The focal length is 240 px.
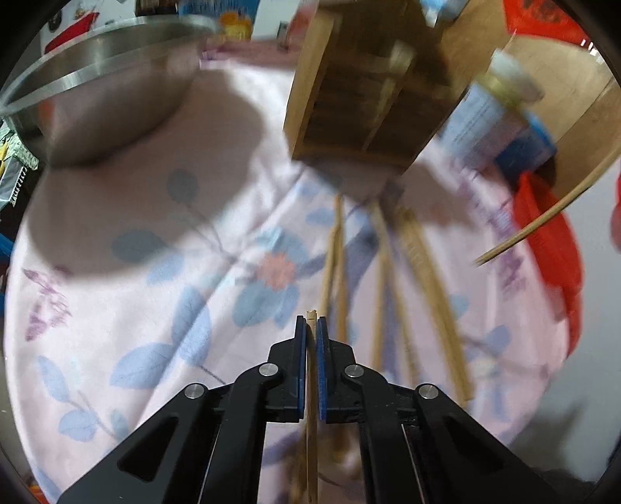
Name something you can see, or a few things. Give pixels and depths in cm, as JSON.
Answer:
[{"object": "wooden slatted utensil holder", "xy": [361, 97], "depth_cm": 15.5}]

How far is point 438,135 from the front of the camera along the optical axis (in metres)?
0.353

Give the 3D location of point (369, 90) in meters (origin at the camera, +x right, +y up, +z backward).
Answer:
(0.046, 0.138, -0.149)

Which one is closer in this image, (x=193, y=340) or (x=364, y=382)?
(x=364, y=382)

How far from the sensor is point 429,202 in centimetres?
24.8

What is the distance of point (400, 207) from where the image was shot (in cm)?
22.7

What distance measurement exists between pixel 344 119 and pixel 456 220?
0.602 ft

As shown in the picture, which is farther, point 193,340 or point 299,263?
point 299,263

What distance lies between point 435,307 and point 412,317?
0.029 metres

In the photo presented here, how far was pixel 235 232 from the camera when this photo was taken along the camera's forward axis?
165 mm

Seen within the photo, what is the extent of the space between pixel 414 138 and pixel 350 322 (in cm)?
19.2

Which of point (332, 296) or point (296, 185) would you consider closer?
point (332, 296)

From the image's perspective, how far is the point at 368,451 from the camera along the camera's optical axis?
0.152ft

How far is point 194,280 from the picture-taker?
5.61 inches

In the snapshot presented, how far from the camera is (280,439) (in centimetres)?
11.7

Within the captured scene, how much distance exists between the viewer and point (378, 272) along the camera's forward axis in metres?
0.186

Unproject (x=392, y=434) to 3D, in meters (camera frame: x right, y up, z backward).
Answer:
(0.021, -0.044, -0.048)

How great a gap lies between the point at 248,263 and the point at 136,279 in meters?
0.082
